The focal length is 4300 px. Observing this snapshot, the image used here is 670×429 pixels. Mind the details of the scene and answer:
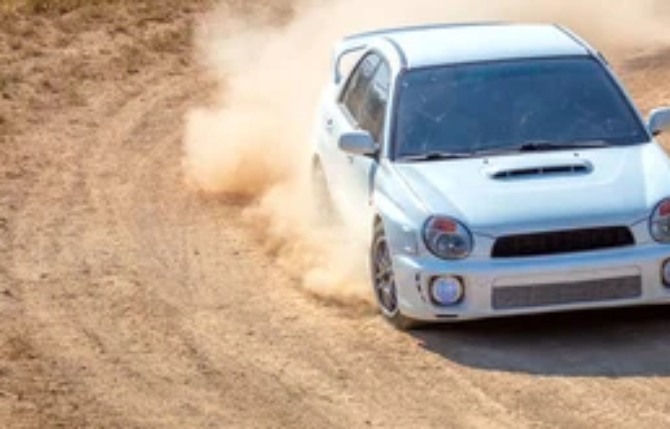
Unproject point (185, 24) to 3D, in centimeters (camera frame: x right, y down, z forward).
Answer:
(-182, -232, 5273)

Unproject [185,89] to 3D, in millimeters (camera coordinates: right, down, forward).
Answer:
(-1567, -1308, 45269)

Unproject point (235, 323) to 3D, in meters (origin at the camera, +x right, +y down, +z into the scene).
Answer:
(-0.64, 0.69, 27.38)

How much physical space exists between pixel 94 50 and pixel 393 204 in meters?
23.0

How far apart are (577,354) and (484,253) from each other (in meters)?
0.82

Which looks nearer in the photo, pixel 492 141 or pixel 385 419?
pixel 385 419

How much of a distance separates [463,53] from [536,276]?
3971mm

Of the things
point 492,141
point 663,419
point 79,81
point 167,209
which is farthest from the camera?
point 79,81

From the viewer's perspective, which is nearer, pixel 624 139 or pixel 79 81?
pixel 624 139

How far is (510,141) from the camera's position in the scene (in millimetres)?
27456

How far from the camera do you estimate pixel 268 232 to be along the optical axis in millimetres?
31762

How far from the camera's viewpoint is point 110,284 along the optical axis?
2947 cm

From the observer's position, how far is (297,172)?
34717 millimetres

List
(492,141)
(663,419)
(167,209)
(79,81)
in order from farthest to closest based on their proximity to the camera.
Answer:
(79,81), (167,209), (492,141), (663,419)

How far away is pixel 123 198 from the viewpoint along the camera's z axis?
35004 mm

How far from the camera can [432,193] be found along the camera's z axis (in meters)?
26.2

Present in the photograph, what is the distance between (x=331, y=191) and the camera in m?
29.8

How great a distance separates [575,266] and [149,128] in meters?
16.4

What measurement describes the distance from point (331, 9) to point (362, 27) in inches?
109

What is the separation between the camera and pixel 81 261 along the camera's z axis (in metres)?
30.8

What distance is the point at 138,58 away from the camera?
4870cm

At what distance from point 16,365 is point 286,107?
13541 millimetres
